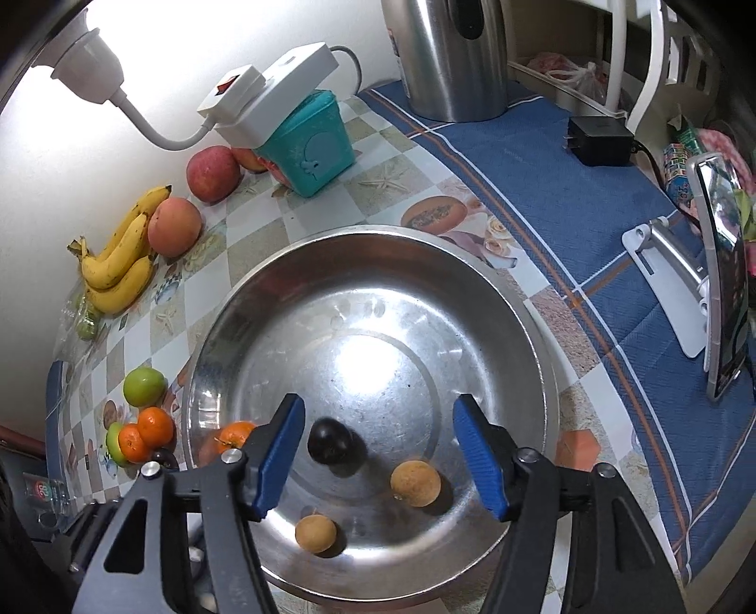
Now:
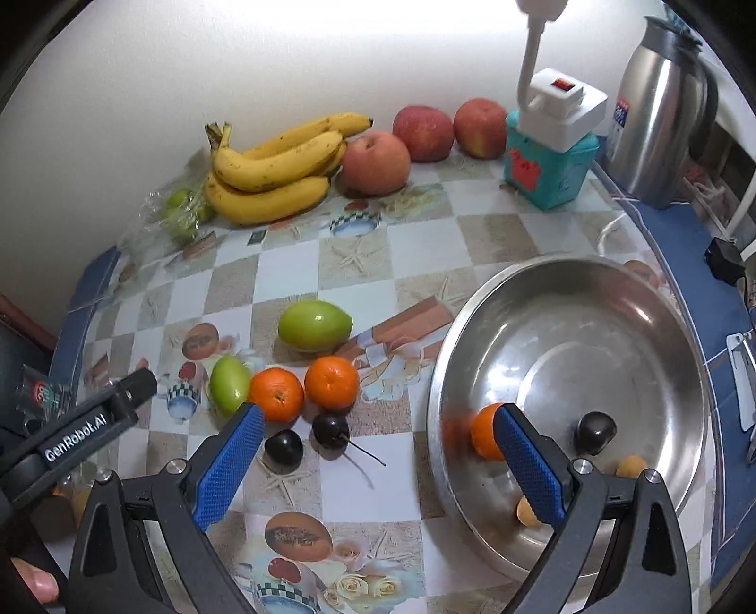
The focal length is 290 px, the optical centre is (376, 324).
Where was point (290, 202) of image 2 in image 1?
[131, 287]
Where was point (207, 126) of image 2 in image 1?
[68, 246]
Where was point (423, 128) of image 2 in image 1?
[199, 176]
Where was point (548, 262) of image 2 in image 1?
[264, 268]
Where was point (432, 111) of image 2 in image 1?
[207, 153]
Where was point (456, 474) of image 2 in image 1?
hidden
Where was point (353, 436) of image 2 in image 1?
[180, 463]
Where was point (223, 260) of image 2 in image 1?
[110, 347]
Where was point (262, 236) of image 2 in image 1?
[126, 320]
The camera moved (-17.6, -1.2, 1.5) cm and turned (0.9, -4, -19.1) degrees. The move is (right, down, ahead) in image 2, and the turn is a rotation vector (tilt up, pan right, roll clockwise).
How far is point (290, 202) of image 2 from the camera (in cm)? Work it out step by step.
Match in image 1: (131, 287)
Lens distortion: too large to triangulate
Depth by eye ~ 28.5 cm
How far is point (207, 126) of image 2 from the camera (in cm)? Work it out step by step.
Match in image 1: (68, 246)
Lens distortion: too large to triangulate
Depth by eye ~ 24.9 cm
